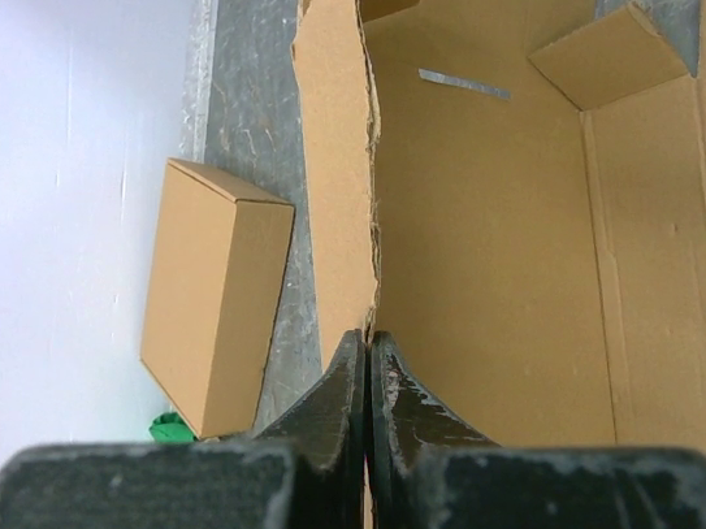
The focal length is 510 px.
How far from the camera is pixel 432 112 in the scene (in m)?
0.231

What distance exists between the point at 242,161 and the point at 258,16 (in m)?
0.158

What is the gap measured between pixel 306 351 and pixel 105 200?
315 mm

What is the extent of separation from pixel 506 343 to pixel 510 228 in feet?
0.190

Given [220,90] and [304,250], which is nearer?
[304,250]

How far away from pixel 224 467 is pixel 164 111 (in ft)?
2.186

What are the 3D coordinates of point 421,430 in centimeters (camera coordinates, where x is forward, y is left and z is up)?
(7.7, -1.1, -2.6)

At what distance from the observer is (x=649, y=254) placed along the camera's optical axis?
0.855 feet

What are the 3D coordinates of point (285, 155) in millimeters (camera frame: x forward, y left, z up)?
(521, 68, 111)

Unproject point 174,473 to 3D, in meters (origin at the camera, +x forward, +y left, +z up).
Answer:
(0.034, 0.012, -0.014)

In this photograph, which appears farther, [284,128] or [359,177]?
[284,128]

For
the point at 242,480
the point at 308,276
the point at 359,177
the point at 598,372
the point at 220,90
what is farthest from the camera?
the point at 220,90

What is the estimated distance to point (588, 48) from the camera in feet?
0.812

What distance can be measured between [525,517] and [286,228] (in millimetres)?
483

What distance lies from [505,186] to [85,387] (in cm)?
60.1

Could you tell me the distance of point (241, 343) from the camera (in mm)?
521

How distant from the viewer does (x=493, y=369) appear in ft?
0.790

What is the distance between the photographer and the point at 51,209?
0.577m

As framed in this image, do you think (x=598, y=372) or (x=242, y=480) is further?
(x=598, y=372)

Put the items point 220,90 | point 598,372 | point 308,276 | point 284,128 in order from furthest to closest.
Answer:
point 220,90 → point 284,128 → point 308,276 → point 598,372

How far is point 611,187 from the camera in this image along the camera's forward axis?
27.6cm

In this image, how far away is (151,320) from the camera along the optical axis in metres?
0.627

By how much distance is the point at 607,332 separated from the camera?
0.279 metres
